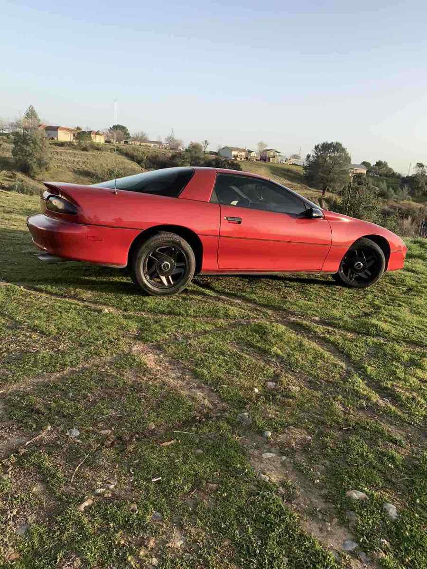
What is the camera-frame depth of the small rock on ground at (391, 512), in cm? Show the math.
Edges: (386, 502), (396, 519)
True span parallel to the image plane ≈ 9.3 cm
Apparent span = √((396 − 386)² + (519 − 502)²) = 20 px
Focal length ≈ 370 px
Distance from the camera = focal length × true span ÷ apparent span = 370 × 9.3 ÷ 20 = 172.1 cm
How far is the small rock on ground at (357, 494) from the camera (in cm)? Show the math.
Edges: (346, 492), (366, 498)
True span parallel to the image plane ≈ 10.7 cm
Apparent span = √((366 − 346)² + (498 − 492)²) = 21 px
Distance from the camera = focal length × true span ÷ apparent span = 370 × 10.7 ÷ 21 = 188.5 cm
